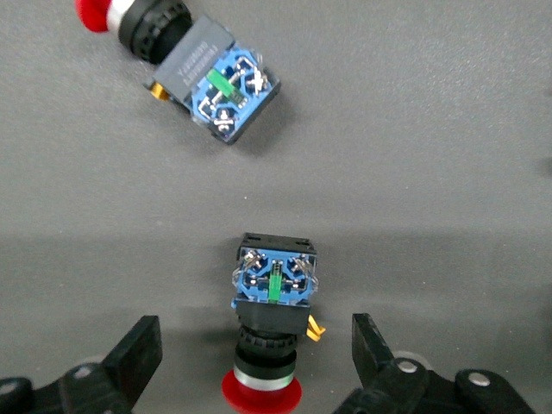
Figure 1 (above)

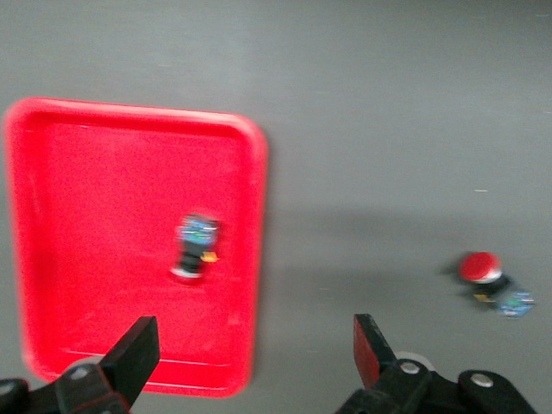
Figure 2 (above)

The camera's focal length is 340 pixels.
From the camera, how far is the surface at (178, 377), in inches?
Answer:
~16.2 in.
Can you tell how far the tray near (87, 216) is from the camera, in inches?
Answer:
~15.0 in.
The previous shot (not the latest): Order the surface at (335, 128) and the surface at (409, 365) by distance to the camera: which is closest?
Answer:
The surface at (409, 365).
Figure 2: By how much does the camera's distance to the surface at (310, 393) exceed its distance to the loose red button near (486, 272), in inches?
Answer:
~2.8 in.
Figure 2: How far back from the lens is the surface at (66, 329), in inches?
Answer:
~16.3 in.
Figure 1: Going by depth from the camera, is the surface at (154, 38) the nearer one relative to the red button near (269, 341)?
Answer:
Yes.
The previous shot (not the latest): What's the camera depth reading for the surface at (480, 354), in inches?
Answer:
~7.2 in.
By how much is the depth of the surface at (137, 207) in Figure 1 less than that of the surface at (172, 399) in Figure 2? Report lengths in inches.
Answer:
10.7 in.
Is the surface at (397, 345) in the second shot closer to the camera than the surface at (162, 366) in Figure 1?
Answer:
No.
